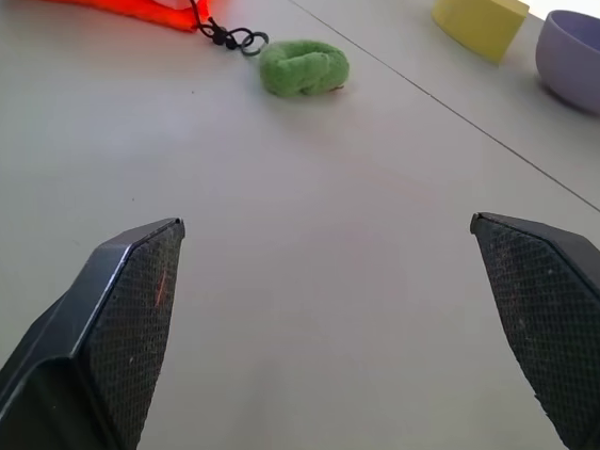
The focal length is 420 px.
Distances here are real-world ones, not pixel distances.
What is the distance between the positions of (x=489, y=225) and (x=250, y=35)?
296 millimetres

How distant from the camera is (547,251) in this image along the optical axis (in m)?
0.07

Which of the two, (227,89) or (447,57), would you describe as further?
(447,57)

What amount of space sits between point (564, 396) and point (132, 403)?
7.1 cm

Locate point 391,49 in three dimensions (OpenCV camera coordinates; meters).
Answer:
(0.090, -0.173, 0.412)

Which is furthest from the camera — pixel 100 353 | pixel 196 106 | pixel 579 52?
pixel 579 52

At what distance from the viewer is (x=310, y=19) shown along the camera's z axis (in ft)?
1.36

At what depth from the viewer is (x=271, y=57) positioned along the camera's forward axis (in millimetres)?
279

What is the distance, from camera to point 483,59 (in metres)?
0.46

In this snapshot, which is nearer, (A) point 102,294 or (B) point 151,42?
(A) point 102,294

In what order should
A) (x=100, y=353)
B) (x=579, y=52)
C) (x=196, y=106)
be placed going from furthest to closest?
(x=579, y=52) → (x=196, y=106) → (x=100, y=353)

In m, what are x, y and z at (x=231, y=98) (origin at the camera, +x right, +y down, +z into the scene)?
(-0.045, -0.084, 0.276)

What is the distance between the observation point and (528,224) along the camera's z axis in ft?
0.28

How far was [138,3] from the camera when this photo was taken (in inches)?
11.83

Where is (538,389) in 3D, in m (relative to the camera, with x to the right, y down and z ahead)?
(0.043, 0.030, 0.077)

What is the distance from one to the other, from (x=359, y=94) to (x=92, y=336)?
30.1 centimetres

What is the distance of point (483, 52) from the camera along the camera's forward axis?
0.44 m

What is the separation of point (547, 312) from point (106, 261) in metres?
0.08

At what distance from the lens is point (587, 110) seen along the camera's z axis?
39.1 cm

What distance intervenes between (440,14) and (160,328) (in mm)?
493

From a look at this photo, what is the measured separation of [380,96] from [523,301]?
10.88 inches

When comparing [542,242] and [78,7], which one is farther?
[78,7]

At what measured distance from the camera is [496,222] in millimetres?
94
